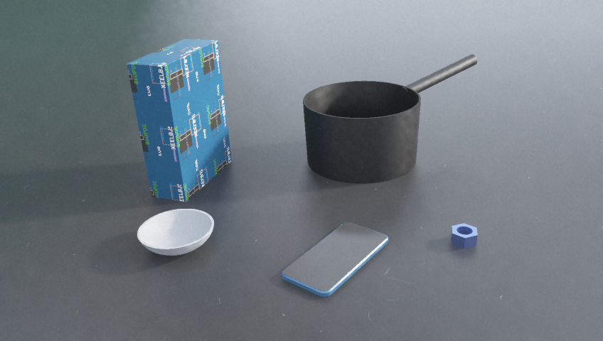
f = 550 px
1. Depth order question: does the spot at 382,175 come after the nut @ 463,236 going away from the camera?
Yep.
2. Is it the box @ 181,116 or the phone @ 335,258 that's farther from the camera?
Of the box @ 181,116 and the phone @ 335,258, the camera is farther from the box.
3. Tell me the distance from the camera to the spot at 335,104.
The camera is separated from the spot at 335,104 by 104.2 centimetres.
